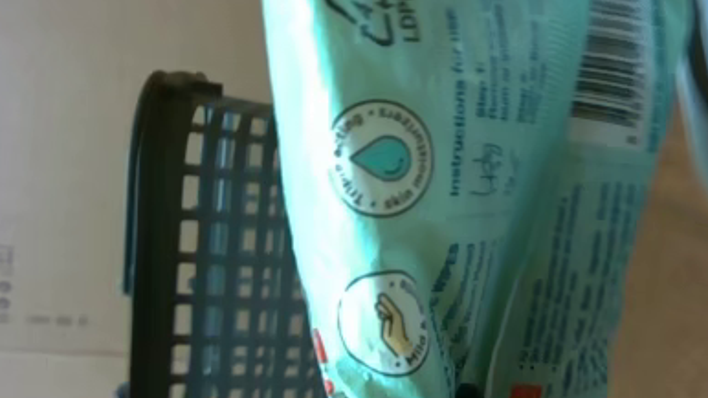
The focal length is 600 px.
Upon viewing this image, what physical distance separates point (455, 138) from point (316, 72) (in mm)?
20

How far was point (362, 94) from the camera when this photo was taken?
0.245 ft

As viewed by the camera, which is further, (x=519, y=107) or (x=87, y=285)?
(x=87, y=285)

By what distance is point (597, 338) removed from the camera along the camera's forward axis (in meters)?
0.097

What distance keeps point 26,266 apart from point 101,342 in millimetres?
159

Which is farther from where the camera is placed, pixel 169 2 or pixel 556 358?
pixel 169 2

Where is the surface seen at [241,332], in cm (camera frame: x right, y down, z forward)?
(-9.7, 11.7, 53.9)

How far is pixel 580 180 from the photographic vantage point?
0.090 meters

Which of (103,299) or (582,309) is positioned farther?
(103,299)

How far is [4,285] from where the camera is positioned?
37.27 inches

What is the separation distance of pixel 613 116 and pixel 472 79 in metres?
0.027

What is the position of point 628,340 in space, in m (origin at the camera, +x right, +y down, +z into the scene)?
(0.116, 0.060, 0.238)

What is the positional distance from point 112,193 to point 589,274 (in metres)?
0.907

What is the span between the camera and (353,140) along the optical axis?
0.075 m

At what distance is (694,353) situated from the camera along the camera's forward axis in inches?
7.73

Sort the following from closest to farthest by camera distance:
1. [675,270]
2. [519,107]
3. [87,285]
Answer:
[519,107], [675,270], [87,285]

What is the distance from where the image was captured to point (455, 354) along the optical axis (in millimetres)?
81

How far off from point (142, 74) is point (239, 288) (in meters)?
0.471

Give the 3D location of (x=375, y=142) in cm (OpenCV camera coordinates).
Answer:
(0.3, -0.7, 7.5)

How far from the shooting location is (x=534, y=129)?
0.083 meters

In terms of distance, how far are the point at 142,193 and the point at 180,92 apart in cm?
9.7

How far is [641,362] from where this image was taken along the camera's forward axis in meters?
0.228

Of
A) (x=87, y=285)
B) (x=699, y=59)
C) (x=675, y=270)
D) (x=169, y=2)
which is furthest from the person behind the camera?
(x=87, y=285)
